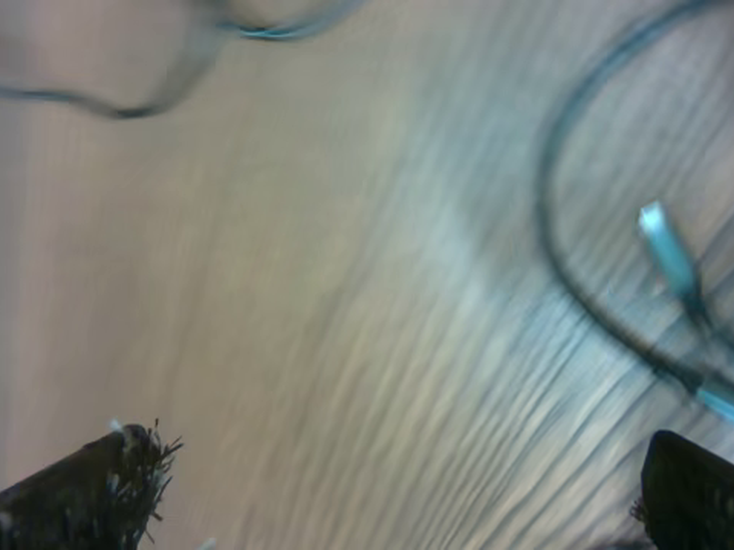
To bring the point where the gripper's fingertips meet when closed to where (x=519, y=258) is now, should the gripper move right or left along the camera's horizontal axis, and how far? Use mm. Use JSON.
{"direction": "right", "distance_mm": 56}

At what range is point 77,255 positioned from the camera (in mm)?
350

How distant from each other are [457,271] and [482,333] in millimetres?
30

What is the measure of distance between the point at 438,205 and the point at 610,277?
0.08m

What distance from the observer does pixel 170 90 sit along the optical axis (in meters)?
0.28

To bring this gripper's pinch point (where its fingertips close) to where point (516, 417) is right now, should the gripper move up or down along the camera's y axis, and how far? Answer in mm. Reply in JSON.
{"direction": "down", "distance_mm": 30}

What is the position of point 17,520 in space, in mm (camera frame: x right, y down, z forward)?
(-43, 31, 65)

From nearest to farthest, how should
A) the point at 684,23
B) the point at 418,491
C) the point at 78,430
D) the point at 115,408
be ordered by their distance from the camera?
1. the point at 684,23
2. the point at 418,491
3. the point at 115,408
4. the point at 78,430

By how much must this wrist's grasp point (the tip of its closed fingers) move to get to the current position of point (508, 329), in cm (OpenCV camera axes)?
(5.4, -1.1, 11.7)

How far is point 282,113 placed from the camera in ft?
0.80

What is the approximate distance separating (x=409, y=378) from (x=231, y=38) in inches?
7.40

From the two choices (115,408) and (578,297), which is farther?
(115,408)

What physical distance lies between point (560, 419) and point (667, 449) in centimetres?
13.3

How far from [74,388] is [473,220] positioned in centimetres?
34.1

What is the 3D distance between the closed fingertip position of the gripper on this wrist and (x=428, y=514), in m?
0.19

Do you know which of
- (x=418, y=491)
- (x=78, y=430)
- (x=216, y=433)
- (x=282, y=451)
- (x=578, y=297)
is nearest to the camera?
(x=578, y=297)

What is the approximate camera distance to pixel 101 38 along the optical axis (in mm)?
291

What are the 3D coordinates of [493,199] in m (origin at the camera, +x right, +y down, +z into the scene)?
(0.053, -0.031, 0.202)

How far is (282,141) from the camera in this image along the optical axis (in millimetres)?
247

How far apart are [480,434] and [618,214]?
0.12m

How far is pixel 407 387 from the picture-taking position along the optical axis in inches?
9.63

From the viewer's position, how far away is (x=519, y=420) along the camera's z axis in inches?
8.63

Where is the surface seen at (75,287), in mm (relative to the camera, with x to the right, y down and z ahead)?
(-201, 9, 359)

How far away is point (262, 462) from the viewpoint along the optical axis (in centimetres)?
30.9

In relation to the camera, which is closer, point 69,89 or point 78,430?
point 69,89

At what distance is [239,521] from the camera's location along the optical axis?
0.33 meters
